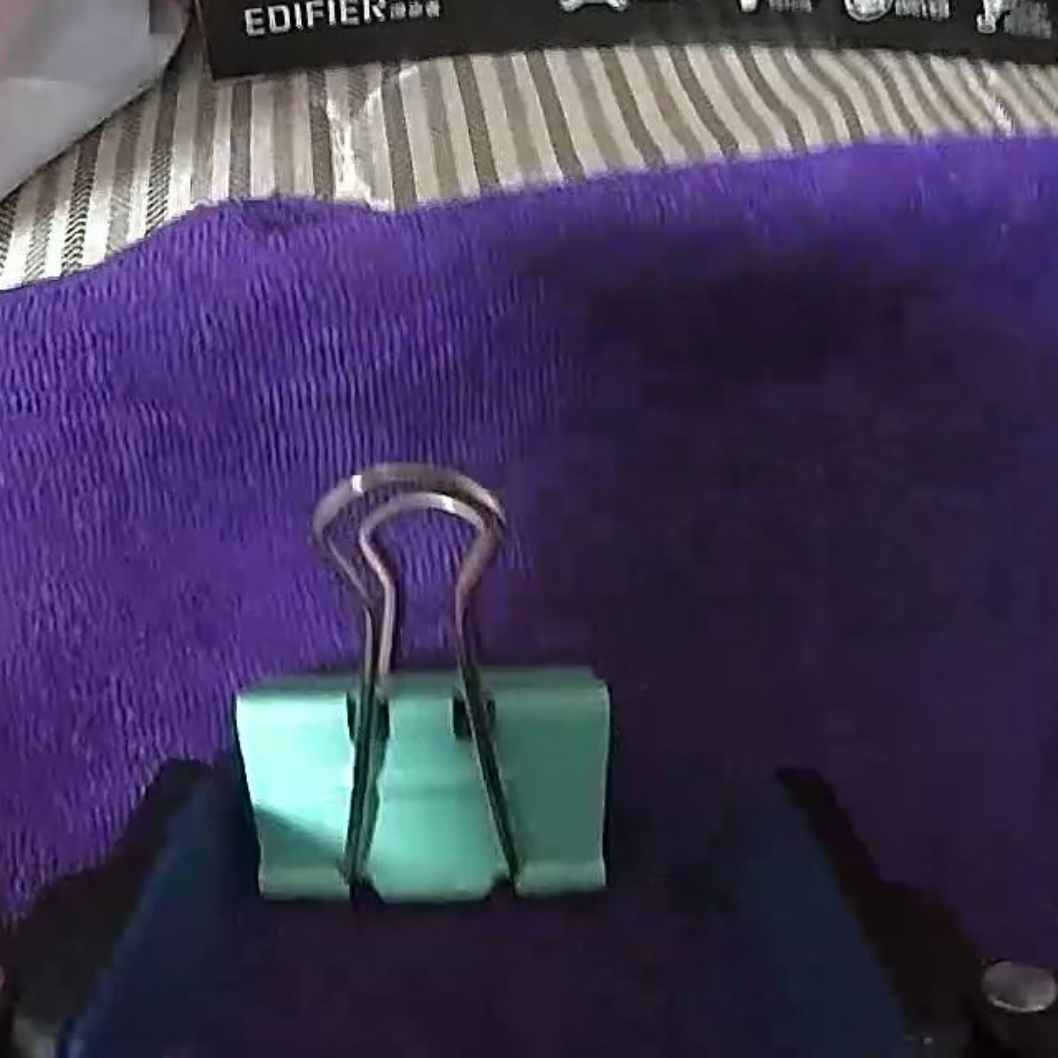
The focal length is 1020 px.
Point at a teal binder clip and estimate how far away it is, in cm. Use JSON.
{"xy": [467, 783], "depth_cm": 11.0}
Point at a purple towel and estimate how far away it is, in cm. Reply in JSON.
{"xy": [889, 471], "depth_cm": 14.7}
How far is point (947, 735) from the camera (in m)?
0.13
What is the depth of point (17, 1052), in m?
0.07
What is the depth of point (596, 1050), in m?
0.11
